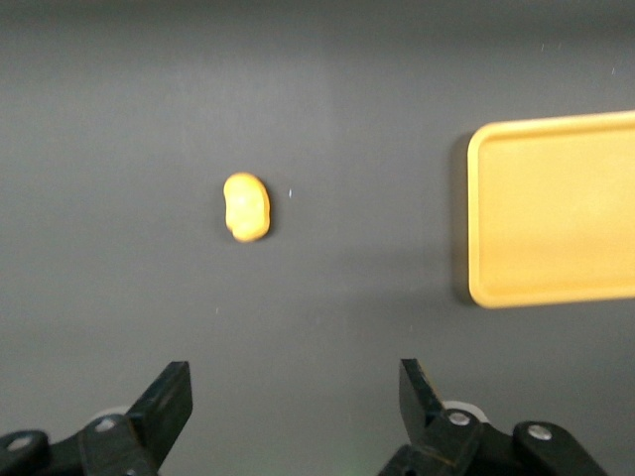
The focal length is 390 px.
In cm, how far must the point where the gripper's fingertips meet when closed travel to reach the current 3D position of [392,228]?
43.9

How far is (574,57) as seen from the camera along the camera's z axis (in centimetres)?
52.9

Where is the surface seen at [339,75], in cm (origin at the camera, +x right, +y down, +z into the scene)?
(2.7, -23.4, 53.8)

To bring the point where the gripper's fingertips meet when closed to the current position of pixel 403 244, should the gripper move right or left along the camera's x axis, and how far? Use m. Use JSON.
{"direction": "right", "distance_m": 0.136}

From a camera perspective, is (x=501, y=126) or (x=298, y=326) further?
(x=298, y=326)

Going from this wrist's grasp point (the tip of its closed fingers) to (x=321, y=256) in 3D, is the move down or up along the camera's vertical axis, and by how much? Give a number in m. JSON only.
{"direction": "up", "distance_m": 0.041}

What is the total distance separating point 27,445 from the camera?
9.9cm

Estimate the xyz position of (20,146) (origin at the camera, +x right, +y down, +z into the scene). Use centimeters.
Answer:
(-44.4, -14.2, 56.3)

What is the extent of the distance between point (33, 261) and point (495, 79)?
745mm

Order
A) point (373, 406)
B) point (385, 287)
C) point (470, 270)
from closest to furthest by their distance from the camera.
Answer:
1. point (470, 270)
2. point (385, 287)
3. point (373, 406)

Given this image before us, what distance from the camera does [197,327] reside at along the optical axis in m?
0.61

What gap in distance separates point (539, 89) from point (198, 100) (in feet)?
1.58

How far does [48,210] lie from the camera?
582 mm

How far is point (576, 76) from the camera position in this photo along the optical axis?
534mm

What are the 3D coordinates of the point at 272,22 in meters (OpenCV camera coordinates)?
(-0.066, -0.303, 0.526)

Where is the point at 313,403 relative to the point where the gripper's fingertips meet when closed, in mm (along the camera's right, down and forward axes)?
(-2, 206, 474)

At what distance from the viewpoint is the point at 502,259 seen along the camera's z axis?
0.58m

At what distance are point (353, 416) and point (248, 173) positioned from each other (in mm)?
434

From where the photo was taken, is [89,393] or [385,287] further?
[89,393]

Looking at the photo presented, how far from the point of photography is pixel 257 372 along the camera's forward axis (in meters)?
0.63

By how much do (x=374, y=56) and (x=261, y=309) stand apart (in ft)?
1.35

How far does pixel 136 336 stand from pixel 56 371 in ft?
0.51

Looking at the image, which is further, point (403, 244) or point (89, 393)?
point (89, 393)

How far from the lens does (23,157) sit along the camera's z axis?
566mm

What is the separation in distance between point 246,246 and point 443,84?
369 millimetres

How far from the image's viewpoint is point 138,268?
1.960ft

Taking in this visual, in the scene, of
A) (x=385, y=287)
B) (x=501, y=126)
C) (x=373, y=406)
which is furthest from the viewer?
(x=373, y=406)
